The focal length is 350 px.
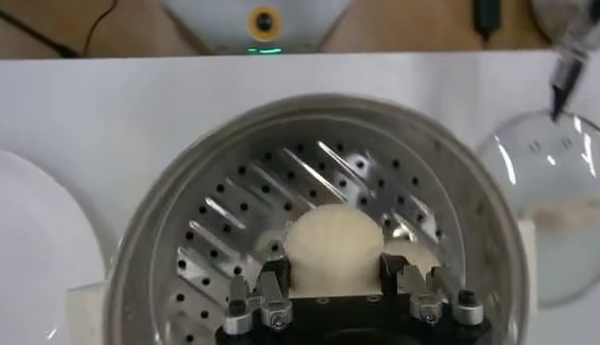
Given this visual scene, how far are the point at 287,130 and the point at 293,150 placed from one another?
1.8 centimetres

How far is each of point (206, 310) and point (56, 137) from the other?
10.74 inches

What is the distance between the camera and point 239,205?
0.965ft

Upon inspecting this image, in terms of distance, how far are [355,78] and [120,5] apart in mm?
993

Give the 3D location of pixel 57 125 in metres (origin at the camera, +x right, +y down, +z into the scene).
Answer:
(-0.272, -0.052, 0.407)

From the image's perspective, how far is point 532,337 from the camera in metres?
0.500

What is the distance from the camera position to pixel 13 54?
3.642 ft

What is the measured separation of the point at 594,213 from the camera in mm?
428

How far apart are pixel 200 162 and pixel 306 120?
0.092 m

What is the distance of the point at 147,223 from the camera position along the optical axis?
239mm

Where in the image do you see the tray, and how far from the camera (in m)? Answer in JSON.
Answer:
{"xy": [240, 195], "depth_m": 0.294}

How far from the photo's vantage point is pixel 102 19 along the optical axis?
1118 millimetres

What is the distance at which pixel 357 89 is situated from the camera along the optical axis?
458 mm

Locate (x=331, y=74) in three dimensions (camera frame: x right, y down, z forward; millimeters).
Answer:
(41, -125, 452)

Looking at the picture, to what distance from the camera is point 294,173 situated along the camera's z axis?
0.302 meters

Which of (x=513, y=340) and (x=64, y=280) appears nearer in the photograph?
(x=513, y=340)

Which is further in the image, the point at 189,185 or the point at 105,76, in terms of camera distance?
the point at 105,76

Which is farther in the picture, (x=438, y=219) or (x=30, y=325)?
(x=30, y=325)
